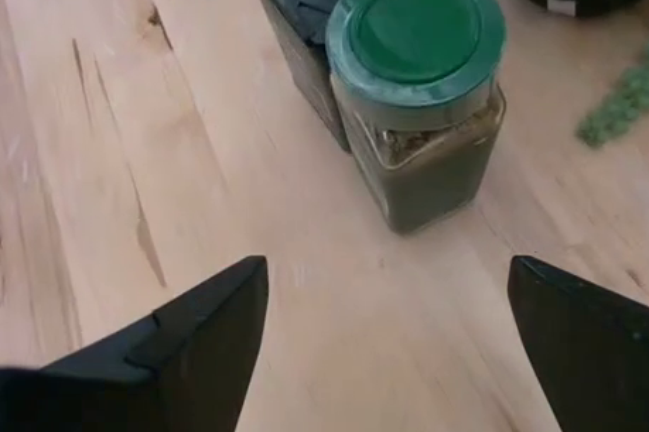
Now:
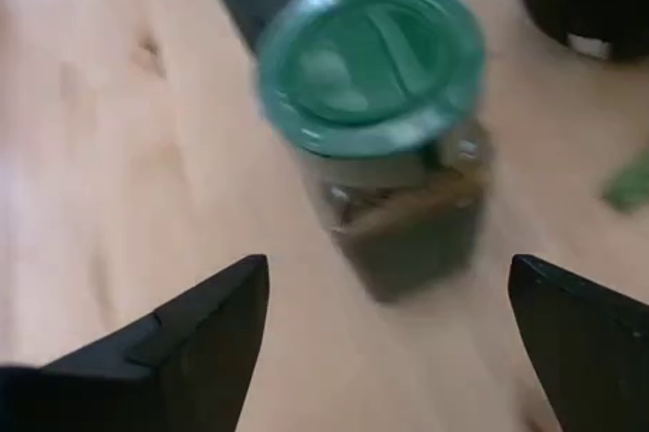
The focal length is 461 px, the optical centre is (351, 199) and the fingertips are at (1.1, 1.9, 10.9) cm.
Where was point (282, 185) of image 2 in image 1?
[297, 139]
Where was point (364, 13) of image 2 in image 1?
out of view
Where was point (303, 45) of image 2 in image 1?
[363, 18]
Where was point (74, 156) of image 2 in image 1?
[96, 127]
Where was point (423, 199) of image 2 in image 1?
[452, 139]
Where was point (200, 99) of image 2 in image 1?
[210, 66]
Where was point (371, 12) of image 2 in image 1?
out of view
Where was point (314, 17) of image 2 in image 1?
out of view
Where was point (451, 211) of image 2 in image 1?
[471, 147]
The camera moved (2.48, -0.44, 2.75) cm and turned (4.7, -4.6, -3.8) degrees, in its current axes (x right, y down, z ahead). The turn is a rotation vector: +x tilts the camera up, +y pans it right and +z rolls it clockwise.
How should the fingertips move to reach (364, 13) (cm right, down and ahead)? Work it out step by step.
In image 1: out of view, so can't triangulate
Depth ≈ 9.1 cm
Right of the camera = (x − centre x) × depth / focal length = (364 − 351) × 9.1 / 461 = 0.3 cm
Down from the camera = (y − centre y) × depth / focal length = (13 − 199) × 9.1 / 461 = -3.7 cm
From the fingertips = (right, down, depth) − fingertips = (0.3, -3.7, 9.1) − (1.1, 1.9, 10.9) = (-0.8, -5.6, -1.8) cm
Is that point where the fingertips would close? no
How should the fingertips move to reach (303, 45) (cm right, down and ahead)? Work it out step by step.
In image 1: (363, 18)
Lens distortion: small
Corrected for the turn = (363, 18) rotated by (-4.7, 4.6, 3.8) degrees = (410, 62)
Parallax in x = 410 − 303 = 107 px
Pixels from centre = 410 − 351 = 59 px
Depth = (focal length × move right − pixels from centre × move ahead) / parallax = (461 × 2.48 − 59 × 2.75) / 107 = (1143.28 − 162.25) / 107 = 981.03 / 107 = 9.2 cm
Right of the camera = (x − centre x) × depth / focal length = (303 − 351) × 9.2 / 461 = -1.0 cm
Down from the camera = (y − centre y) × depth / focal length = (45 − 199) × 9.2 / 461 = -3.1 cm
From the fingertips = (right, down, depth) − fingertips = (-1.0, -3.1, 9.2) − (1.1, 1.9, 10.9) = (-2.1, -5.0, -1.7) cm
Is that point where the fingertips would close? no
